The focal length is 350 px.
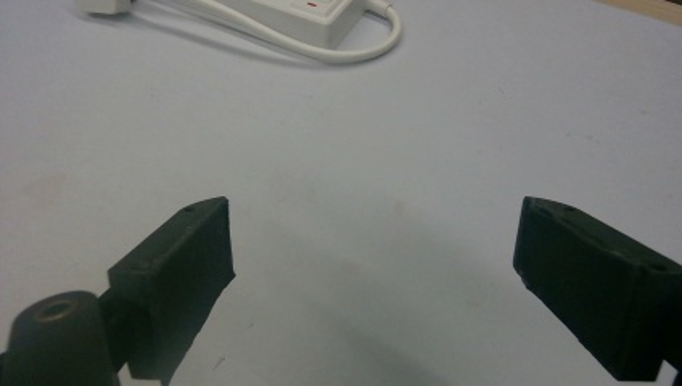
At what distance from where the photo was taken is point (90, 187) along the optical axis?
0.610 ft

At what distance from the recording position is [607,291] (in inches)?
2.69

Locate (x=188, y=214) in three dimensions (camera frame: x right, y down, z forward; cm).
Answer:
(-3.6, 0.5, 8.3)

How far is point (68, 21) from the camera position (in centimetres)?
26.3

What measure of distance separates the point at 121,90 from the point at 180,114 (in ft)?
0.16

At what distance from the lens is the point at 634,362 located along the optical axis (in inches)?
2.57

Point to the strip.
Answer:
(290,13)

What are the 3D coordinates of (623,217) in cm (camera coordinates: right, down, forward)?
(15.4, 1.4, 18.9)

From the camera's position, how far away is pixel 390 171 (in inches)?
7.83

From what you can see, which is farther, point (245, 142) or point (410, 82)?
point (410, 82)

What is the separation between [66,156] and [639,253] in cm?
25.1

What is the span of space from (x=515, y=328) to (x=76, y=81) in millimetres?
296

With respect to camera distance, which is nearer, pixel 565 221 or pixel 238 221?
pixel 565 221

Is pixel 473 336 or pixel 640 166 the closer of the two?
pixel 473 336

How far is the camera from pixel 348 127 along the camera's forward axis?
0.705 ft

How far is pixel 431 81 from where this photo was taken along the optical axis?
24.1 centimetres

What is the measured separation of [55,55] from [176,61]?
0.08m

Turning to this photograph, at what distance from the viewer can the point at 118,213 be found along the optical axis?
7.03 inches
